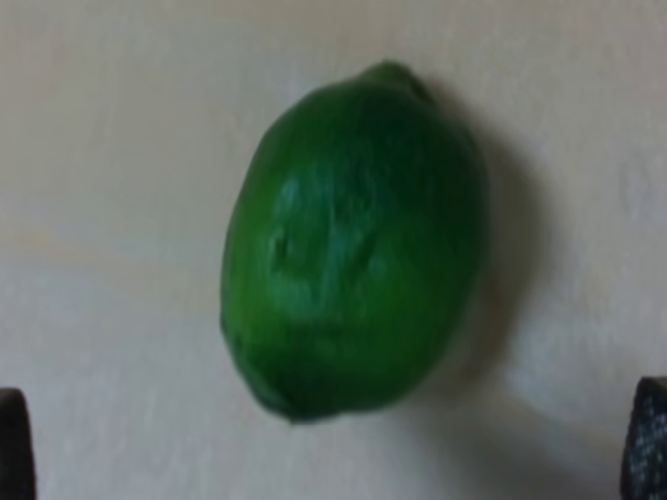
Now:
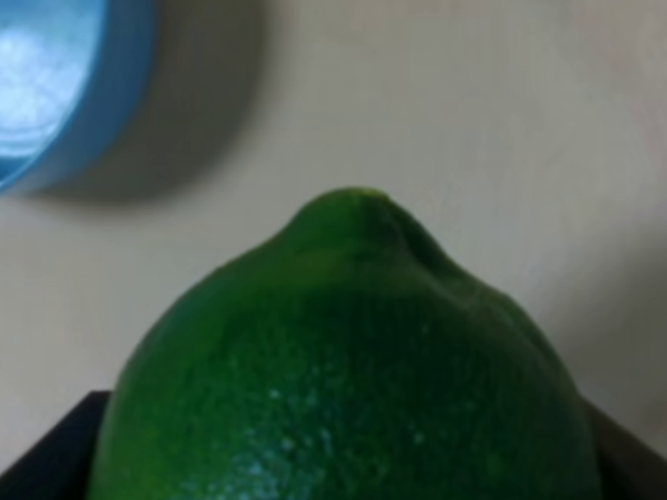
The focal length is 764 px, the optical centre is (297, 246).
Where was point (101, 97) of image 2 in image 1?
out of view
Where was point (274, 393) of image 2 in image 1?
moved
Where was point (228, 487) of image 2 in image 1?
moved
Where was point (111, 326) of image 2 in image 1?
out of view
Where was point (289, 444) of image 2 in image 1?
moved
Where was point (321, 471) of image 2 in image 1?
moved
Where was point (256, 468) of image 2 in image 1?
moved
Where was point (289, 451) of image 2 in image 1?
moved
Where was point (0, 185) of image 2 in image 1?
out of view
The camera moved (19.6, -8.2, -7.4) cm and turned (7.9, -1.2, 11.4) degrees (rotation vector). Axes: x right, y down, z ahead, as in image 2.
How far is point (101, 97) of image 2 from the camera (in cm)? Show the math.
Same point in image 1: out of view, so can't triangulate
Estimated depth ≈ 20.4 cm
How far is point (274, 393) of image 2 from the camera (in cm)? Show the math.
Same point in image 1: it moved, so can't triangulate
Estimated depth ≈ 7.3 cm
